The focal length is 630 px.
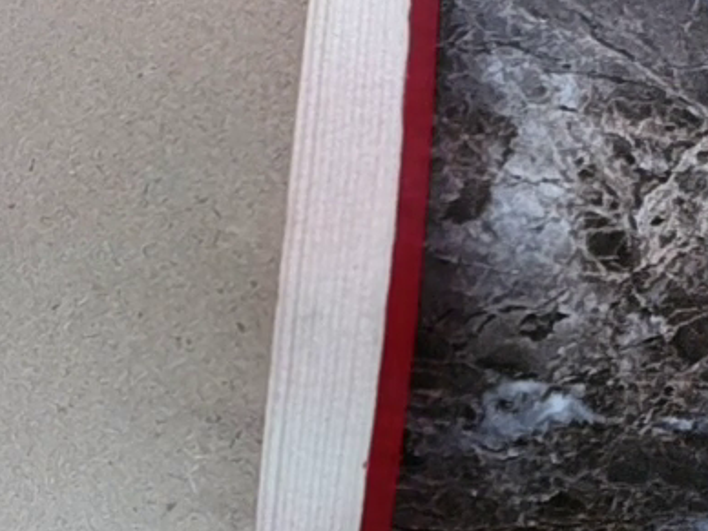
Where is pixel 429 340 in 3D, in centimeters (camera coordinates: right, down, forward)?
(1.2, 1.2, 9.8)

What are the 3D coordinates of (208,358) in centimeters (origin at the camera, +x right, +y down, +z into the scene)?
(-2.5, 1.6, 10.5)

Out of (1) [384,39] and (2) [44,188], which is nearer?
(1) [384,39]

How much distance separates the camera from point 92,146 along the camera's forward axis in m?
0.116

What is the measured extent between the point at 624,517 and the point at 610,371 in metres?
0.023

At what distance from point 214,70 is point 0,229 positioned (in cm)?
5.9

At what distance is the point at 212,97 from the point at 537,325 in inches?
2.71

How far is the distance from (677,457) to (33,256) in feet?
0.411

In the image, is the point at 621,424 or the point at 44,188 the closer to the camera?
the point at 621,424

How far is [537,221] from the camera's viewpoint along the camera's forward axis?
0.312ft

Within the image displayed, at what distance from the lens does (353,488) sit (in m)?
0.084

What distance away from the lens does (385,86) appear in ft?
0.289

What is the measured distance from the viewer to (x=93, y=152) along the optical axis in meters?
0.116

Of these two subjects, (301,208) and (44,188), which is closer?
(301,208)

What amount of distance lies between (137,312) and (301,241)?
41 millimetres

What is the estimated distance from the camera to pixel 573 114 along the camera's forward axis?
0.312 feet

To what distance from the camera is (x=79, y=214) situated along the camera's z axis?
11.6 cm

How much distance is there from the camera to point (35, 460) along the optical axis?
11.5cm

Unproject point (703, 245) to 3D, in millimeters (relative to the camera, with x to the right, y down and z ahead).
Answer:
(54, -4, 87)

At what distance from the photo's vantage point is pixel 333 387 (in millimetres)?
85
